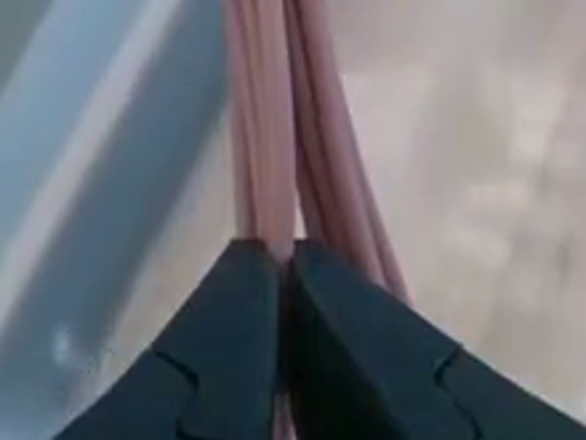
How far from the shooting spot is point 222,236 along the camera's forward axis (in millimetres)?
247

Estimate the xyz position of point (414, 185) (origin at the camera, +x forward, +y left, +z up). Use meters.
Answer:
(0.240, -0.032, 0.010)

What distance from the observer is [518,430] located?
0.212ft

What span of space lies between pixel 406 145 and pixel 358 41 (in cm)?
3.8

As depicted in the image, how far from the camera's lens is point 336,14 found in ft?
0.874

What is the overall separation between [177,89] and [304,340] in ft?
0.542

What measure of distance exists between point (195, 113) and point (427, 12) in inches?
3.00

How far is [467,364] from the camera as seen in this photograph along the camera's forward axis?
76 millimetres

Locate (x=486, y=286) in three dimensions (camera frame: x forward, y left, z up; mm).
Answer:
(227, -48, -16)

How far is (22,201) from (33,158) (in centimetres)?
1.0

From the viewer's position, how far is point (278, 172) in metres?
0.111

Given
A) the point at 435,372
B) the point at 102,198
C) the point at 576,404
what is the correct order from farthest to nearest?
the point at 102,198 → the point at 576,404 → the point at 435,372

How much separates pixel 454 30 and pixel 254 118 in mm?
160

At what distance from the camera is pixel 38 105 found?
0.641 ft

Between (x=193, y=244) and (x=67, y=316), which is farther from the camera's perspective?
(x=193, y=244)

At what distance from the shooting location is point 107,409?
0.065m

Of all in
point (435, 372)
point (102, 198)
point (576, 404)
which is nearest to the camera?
point (435, 372)

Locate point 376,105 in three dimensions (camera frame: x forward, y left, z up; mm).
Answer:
(252, -24, 34)

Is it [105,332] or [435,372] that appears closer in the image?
[435,372]

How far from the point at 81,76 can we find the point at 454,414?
16.3cm

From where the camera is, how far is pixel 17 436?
21.5cm

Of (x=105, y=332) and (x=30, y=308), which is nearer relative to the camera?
(x=30, y=308)

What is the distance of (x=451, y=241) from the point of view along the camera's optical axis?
23.3 centimetres
